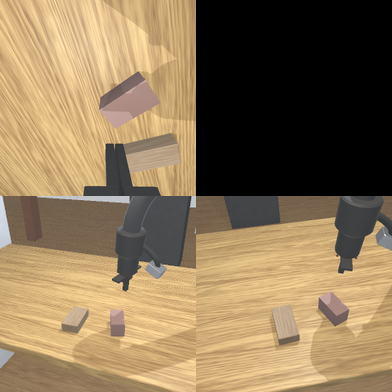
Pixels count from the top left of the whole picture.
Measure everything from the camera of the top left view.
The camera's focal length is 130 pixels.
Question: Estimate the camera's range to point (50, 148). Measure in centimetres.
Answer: 27.3 cm

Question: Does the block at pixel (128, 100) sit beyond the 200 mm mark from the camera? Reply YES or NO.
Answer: NO

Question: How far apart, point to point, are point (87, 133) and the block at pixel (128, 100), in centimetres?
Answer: 12.0 cm

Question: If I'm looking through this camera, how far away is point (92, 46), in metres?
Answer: 0.183 m

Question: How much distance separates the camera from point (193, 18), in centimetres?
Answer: 16.0 cm

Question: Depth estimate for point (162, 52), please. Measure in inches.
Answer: 7.0 in

